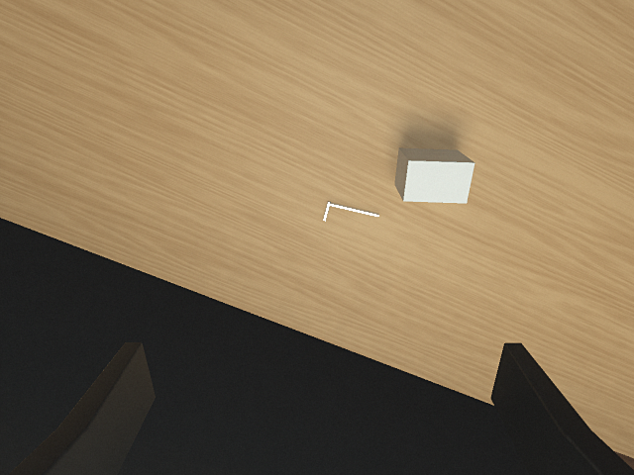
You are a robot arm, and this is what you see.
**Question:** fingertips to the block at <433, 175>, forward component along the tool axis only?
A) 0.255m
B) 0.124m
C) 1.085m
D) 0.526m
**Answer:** A

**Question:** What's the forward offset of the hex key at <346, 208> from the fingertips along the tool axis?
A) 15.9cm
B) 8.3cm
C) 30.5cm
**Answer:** C

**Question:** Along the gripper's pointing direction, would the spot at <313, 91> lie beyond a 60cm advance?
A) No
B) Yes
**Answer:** A

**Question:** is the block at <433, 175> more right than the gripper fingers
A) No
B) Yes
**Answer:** B

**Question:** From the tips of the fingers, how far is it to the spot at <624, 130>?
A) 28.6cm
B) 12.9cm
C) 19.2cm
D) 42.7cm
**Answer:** D

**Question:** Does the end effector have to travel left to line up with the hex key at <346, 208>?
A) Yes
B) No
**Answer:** B

